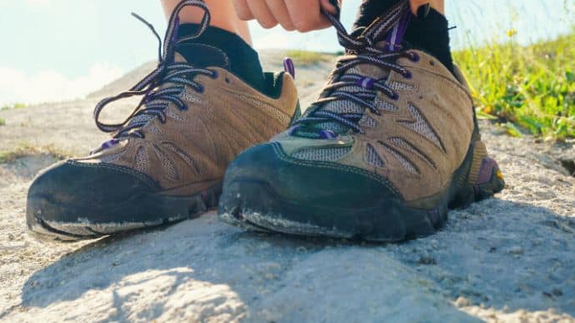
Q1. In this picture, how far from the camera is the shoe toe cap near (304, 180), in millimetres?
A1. It's about 633 millimetres away.

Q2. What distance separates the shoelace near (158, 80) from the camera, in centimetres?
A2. 80.3 centimetres, roughly.

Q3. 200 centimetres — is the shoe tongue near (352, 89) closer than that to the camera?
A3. yes

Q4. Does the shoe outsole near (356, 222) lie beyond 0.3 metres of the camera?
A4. yes

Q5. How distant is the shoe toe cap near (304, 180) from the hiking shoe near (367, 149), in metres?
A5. Around 0.057 metres, point to point.

